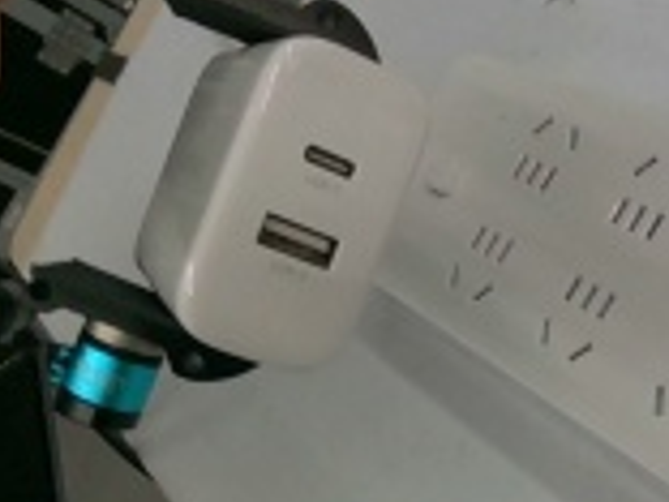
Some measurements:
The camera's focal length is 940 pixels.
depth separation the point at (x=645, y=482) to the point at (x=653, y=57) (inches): 2.2
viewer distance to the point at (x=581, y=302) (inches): 10.0
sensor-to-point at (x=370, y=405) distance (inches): 13.3
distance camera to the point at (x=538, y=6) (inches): 13.9
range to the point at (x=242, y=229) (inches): 5.3
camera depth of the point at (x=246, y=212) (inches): 5.3
